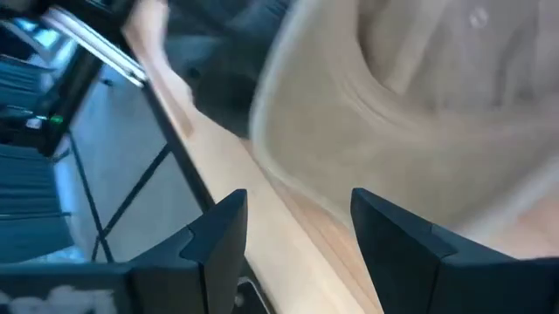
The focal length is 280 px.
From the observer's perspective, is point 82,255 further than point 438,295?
Yes

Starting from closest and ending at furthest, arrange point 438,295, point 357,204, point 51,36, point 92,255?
1. point 438,295
2. point 357,204
3. point 51,36
4. point 92,255

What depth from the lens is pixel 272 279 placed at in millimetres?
241

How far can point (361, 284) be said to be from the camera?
20.1 centimetres

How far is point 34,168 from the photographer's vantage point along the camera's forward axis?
2376 mm

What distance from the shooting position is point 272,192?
0.814 feet

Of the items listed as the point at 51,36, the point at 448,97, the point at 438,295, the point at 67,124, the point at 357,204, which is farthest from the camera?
the point at 67,124

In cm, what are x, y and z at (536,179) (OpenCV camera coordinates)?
(14.0, 1.2, 15.3)

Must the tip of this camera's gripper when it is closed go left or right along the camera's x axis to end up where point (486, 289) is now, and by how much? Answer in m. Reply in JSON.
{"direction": "right", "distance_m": 0.025}

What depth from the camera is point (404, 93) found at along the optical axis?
7.46 inches

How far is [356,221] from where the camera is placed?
10.2 centimetres

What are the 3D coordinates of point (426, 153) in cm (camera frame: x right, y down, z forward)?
(9.5, -0.3, 18.1)

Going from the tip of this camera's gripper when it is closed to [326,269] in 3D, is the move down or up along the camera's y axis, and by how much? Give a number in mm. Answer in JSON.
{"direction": "down", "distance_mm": 67}

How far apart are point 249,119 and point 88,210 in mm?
2413

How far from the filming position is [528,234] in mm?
154

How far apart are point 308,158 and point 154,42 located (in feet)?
0.986

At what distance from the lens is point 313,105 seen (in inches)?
7.25

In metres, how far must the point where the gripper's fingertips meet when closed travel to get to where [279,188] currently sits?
0.137

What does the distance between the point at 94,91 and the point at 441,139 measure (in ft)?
1.617

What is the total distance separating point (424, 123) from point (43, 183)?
2.987 metres

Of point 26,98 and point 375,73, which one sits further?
point 26,98

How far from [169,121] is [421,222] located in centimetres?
31.6

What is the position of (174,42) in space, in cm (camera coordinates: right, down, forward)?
(-8.7, -9.6, 23.5)

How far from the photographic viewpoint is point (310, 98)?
182 millimetres

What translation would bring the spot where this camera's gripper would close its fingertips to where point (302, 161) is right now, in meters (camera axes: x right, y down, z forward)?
(0.005, -0.016, 0.082)

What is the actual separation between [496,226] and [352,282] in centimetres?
9.8

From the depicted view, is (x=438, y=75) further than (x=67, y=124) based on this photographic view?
No
